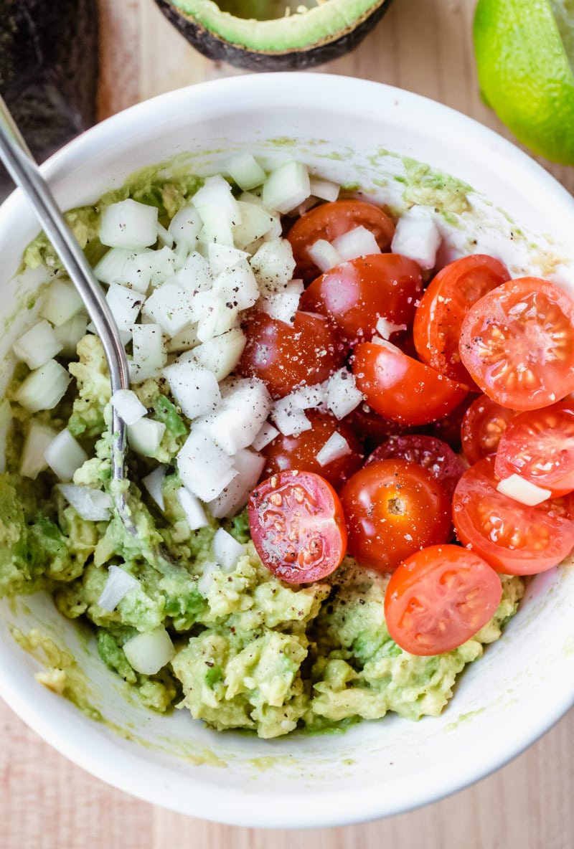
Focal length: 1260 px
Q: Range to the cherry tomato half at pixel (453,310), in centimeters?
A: 26.7 centimeters
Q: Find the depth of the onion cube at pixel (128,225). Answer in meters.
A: 0.264 meters
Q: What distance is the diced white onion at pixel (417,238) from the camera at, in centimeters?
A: 27.7 centimeters
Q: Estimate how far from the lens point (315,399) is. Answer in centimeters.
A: 27.5 centimeters
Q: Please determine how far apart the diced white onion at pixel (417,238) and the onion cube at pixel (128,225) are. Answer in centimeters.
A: 6.3 centimeters
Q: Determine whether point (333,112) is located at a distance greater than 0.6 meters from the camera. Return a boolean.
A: False
